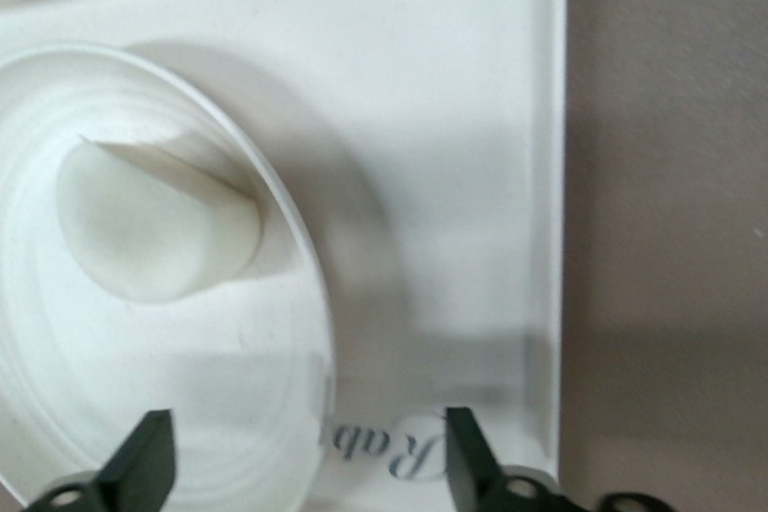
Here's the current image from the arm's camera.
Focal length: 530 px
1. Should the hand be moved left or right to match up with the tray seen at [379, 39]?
right
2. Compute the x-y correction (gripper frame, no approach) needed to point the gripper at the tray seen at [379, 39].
0.021 meters to the right, 0.116 meters up
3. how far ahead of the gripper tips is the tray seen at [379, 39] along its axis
about 0.006 meters
